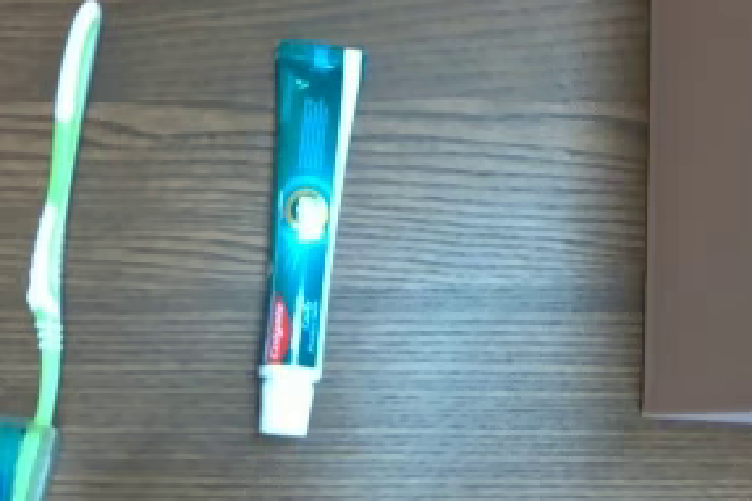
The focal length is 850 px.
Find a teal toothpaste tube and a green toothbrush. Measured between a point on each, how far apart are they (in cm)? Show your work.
Teal toothpaste tube: at (315, 66), depth ≈ 31.7 cm
Green toothbrush: at (14, 457), depth ≈ 27.8 cm
Difference across the image ≈ 16.7 cm
Depth difference = 31.7 - 27.8 = 3.9 cm
Distance = sqrt(difference across the image^2 + depth difference^2) = sqrt(16.7^2 + 3.9^2) = 17.1 cm
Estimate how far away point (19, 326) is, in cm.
29.8
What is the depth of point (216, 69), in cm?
32.2
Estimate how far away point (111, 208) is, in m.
0.309
